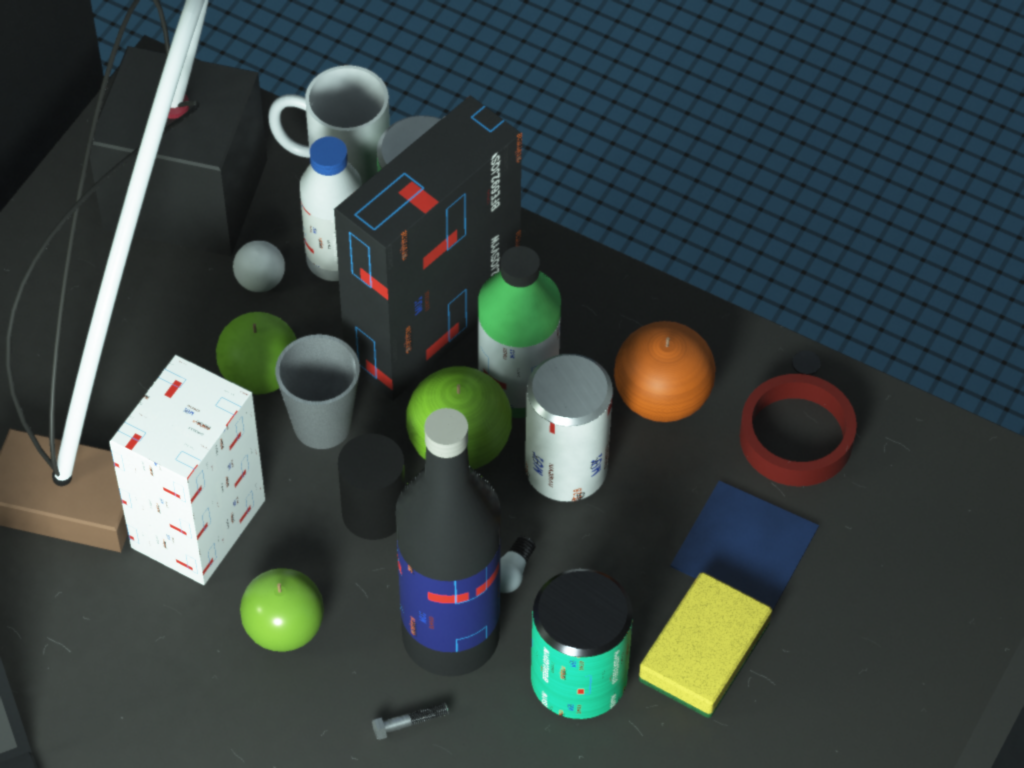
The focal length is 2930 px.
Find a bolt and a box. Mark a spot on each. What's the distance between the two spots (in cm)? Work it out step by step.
Bolt: pixel (407, 720), depth: about 222.4 cm
Box: pixel (427, 244), depth: about 226.6 cm
Gap in the image plane: about 36.3 cm
Depth gap = 226.6 - 222.4 = 4.2 cm
Straight-line distance = sqrt(gap in the image plane^2 + depth gap^2) = sqrt(36.3^2 + 4.2^2) = 36.5 cm
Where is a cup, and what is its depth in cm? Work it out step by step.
Position in the image: (319, 388)
Edges: (318, 335), (318, 448)
Apparent size = 448 - 335 = 113 px
Physical size: about 9.4 cm
Depth = focal length * physical size / apparent size = 2930 * 9.4 / 113 = 243.7 cm
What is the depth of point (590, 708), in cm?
222.0
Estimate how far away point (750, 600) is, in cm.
226.7
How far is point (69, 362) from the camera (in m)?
2.413
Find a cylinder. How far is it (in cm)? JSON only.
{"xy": [370, 485], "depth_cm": 226.1}
